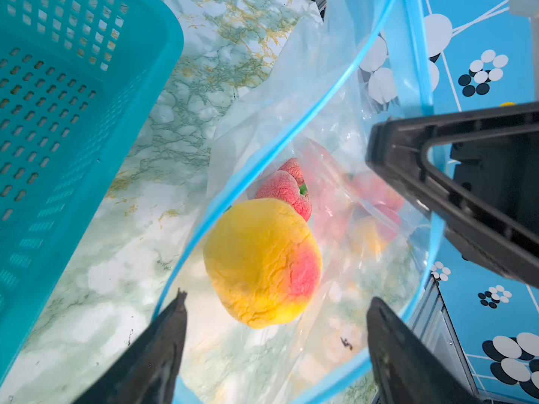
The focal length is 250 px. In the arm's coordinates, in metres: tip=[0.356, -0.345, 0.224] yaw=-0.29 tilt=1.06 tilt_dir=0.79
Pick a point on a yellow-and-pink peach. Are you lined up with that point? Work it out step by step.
Yellow-and-pink peach: at (262, 262)
Spot straight below the gripper: (135, 297)
Error right in the image ≈ 0.018 m
Error up in the image ≈ 0.020 m
Image right, in the arm's axes = (cos(yaw), sin(yaw)) = (cos(-0.29), sin(-0.29)) = (0.958, -0.286)
Image up, in the arm's axes = (-sin(yaw), cos(yaw)) = (0.286, 0.958)
Move = error right × image right + error up × image up = 0.018 × (0.958, -0.286) + 0.020 × (0.286, 0.958) = (0.023, 0.014) m
Goal = tip + move = (0.356, -0.345) + (0.023, 0.014) = (0.379, -0.331) m
Length of the move = √(0.023² + 0.014²) = 0.027 m
Lined up (within 0.02 m)? 0.027 ≥ 0.02, so no
